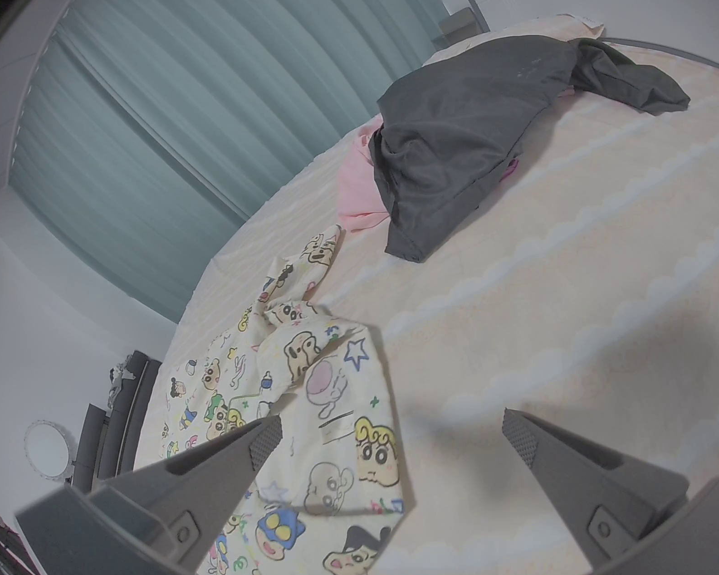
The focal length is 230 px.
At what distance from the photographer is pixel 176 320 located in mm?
2183

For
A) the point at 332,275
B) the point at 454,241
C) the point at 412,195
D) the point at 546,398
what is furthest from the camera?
the point at 332,275

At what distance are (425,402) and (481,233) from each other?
0.14 metres

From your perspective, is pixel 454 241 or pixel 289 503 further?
pixel 454 241

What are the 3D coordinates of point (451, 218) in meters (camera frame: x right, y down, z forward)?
(0.078, -0.061, 0.190)

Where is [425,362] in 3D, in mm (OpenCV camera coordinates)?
(44, 50, 149)

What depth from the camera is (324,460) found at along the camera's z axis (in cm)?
14.0

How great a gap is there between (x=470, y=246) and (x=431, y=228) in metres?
0.04

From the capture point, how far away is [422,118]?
0.20m

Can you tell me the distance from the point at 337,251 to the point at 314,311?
10.8 cm

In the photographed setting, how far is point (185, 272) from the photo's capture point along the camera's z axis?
5.875ft

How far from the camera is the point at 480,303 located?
0.15 metres

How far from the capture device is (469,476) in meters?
0.09

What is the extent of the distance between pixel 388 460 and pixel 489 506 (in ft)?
0.20

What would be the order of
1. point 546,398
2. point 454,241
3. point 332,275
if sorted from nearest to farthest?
point 546,398 → point 454,241 → point 332,275

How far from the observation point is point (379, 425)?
13.5 centimetres

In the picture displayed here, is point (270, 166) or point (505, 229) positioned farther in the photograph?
point (270, 166)

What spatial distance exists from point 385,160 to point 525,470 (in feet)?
0.98

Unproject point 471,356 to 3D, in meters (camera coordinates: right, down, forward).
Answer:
(0.068, 0.042, 0.131)

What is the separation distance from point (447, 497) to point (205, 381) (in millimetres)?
393

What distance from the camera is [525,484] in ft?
0.23

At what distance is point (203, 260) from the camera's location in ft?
5.65

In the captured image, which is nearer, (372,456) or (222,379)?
(372,456)
